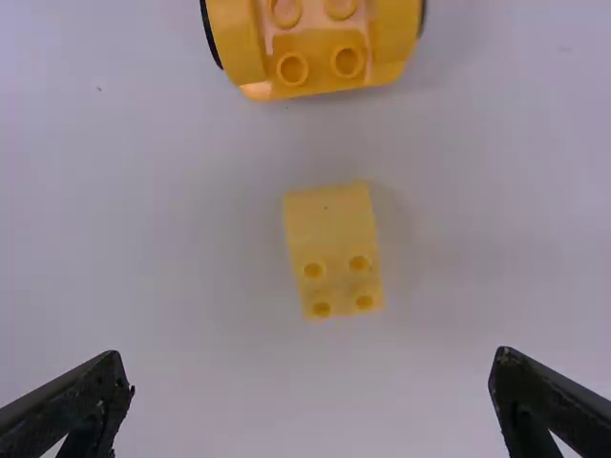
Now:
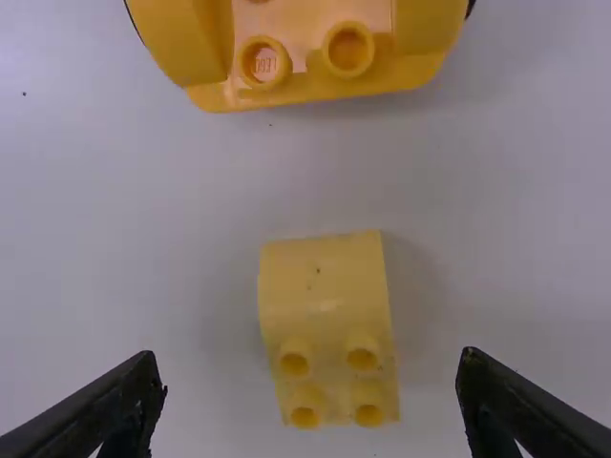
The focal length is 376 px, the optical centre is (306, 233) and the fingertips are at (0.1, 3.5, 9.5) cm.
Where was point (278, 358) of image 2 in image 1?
[302, 267]
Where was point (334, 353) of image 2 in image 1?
[340, 261]
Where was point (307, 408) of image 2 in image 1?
[323, 302]
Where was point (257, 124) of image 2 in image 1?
[278, 109]
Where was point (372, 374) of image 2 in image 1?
[366, 273]
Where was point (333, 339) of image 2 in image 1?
[339, 253]
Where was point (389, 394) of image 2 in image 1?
[377, 286]
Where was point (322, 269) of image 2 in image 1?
[328, 207]
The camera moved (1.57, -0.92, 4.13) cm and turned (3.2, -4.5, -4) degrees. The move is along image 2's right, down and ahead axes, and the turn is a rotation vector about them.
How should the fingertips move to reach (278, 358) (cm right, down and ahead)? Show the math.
In image 1: (302, 267)
Lens distortion: small
Without the rotation = (302, 267) rotated by (-3.2, 4.5, 4) degrees = (329, 289)
Disparity in y = 289 - 358 = -69 px
Pixels from centre = 289 - 233 = 56 px
Depth = (focal length * move down - pixels from centre * move ahead) / disparity = (376 * (-0.92) - 56 * 4.13) / (-69) = (-345.92 - 231.28) / (-69) = -577.2 / (-69) = 8.4 cm
Right of the camera = (x - centre x) * depth / focal length = (278 - 306) * 8.4 / 376 = -0.6 cm
Down from the camera = (y - centre y) * depth / focal length = (358 - 233) * 8.4 / 376 = 2.8 cm
Offset = (right, down, depth) - fingertips = (-0.6, 2.8, 8.4) - (0.1, 3.5, 9.5) = (-0.7, -0.7, -1.1) cm
If I closed now, would that point be between the fingertips? maybe
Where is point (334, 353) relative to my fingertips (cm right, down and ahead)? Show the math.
In image 1: (340, 261)
Lens distortion: small
Without the rotation = (340, 261) rotated by (-3.2, 4.5, 4) degrees = (368, 286)
Disparity in y = 286 - 353 = -67 px
Pixels from centre = 286 - 233 = 53 px
Depth = (focal length * move down - pixels from centre * move ahead) / disparity = (376 * (-0.92) - 53 * 4.13) / (-67) = (-345.92 - 218.89) / (-67) = -564.81 / (-67) = 8.4 cm
Right of the camera = (x - centre x) * depth / focal length = (334 - 306) * 8.4 / 376 = 0.6 cm
Down from the camera = (y - centre y) * depth / focal length = (353 - 233) * 8.4 / 376 = 2.7 cm
Offset = (right, down, depth) - fingertips = (0.6, 2.7, 8.4) - (0.1, 3.5, 9.5) = (0.5, -0.8, -1.1) cm
If I closed now, would that point be between the fingertips? maybe
